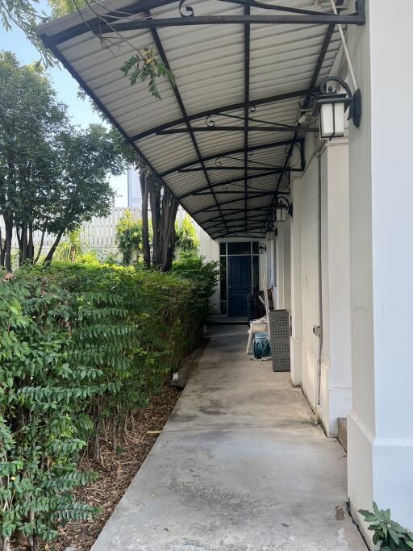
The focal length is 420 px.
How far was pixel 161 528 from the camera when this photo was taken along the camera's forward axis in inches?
104

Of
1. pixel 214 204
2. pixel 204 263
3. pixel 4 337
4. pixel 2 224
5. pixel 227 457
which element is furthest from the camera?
pixel 204 263

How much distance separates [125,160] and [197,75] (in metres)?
6.80

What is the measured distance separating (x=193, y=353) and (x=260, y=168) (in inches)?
165

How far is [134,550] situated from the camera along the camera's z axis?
2.43 m

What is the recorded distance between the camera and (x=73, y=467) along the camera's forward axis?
2.54m

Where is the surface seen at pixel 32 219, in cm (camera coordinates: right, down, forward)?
(-357, -114, 866)

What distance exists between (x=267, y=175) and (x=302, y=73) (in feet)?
10.5

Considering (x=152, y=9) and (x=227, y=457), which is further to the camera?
(x=227, y=457)

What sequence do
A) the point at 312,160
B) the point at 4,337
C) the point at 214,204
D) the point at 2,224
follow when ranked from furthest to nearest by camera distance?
the point at 2,224, the point at 214,204, the point at 312,160, the point at 4,337

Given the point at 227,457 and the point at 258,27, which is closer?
the point at 258,27

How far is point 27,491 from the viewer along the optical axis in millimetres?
2338

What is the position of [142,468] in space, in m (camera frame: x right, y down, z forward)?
(-0.54, 1.62, 3.54)

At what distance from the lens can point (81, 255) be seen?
571 inches

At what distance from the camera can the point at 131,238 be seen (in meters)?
17.8

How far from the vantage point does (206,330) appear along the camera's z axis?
41.8 feet

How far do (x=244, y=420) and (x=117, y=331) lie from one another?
2.41 metres

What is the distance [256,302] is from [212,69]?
9609 millimetres

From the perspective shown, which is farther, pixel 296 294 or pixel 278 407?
pixel 296 294

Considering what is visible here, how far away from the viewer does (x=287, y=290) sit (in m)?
8.66

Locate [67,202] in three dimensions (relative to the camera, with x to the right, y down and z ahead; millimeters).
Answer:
(-3070, -1602, 9305)

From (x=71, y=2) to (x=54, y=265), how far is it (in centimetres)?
217

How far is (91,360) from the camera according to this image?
2891 mm
